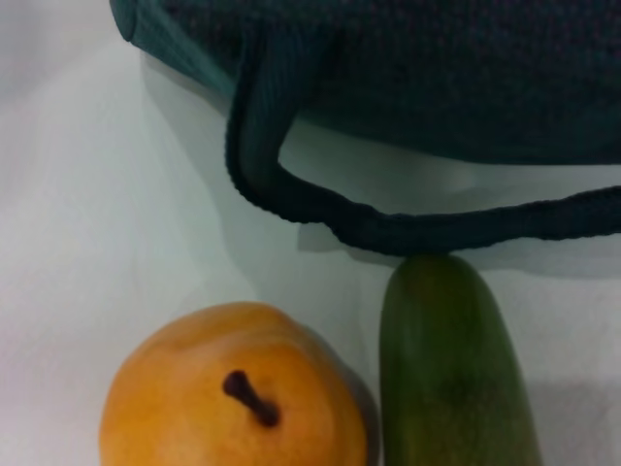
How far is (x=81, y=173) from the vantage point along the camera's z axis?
239mm

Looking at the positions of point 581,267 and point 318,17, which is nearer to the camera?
point 318,17

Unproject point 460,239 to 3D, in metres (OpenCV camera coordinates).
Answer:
(0.049, 0.002, 0.202)

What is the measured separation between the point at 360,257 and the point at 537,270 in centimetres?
6.8

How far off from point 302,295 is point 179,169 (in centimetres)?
7.2

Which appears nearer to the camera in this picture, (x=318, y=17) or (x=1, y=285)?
(x=318, y=17)

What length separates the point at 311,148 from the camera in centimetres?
24.2

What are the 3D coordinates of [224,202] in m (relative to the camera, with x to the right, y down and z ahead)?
(-0.037, -0.013, 0.235)

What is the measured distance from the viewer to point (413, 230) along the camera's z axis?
0.671 feet

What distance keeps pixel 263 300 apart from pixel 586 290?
12.3 cm

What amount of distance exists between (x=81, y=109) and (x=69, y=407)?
0.119m

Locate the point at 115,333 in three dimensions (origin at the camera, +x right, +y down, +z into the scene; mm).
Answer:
(-75, 37, 220)

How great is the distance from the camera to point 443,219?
0.202 m

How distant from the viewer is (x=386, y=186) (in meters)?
0.237

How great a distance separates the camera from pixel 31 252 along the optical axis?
0.751 ft

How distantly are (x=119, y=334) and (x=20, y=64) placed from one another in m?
0.125

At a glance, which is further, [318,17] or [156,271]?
[156,271]

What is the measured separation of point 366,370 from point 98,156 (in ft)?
0.449

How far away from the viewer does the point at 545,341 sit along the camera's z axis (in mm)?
219

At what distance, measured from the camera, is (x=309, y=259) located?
229 millimetres

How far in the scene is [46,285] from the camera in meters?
0.225
